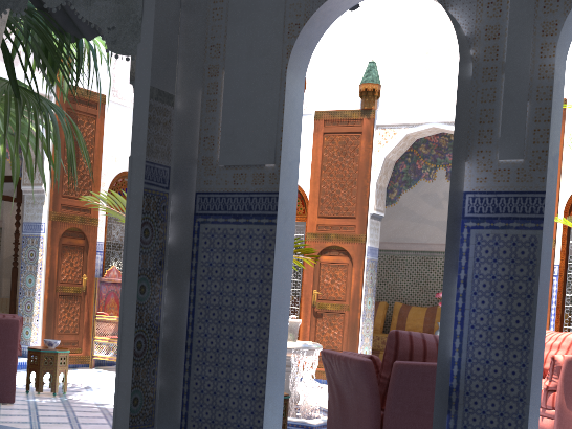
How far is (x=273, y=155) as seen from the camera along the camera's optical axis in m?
3.63

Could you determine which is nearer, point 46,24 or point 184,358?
point 184,358

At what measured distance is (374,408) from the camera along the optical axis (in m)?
3.95

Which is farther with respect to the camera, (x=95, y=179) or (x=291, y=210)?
(x=95, y=179)

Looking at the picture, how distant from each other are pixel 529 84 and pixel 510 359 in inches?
36.4

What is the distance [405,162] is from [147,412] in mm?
5363

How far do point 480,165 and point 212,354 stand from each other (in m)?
1.28

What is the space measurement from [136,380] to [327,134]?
5266 millimetres

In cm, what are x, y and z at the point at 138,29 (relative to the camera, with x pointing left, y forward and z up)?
(58, 365, 71)

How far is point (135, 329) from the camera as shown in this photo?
3653 mm

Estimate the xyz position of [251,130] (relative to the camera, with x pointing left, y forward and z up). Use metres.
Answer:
(0.14, 3.69, 0.33)

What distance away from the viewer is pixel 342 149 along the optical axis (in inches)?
337

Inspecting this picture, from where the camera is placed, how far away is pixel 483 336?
3.17m

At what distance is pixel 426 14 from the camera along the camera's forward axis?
842 centimetres

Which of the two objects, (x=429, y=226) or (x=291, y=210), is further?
(x=429, y=226)

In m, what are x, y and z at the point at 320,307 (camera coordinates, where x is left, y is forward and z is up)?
(-0.31, 8.48, -0.86)

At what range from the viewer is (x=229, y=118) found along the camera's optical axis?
3.74m

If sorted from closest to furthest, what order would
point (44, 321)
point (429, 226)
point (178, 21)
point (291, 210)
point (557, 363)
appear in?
point (291, 210) < point (178, 21) < point (557, 363) < point (44, 321) < point (429, 226)

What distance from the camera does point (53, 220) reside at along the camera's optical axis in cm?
795

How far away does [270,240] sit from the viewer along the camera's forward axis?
3.60 meters

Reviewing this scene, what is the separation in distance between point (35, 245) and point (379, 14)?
3.73 m

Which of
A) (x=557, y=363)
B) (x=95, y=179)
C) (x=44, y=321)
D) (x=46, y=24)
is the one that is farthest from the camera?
(x=95, y=179)

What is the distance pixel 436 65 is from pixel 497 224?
5.33 meters
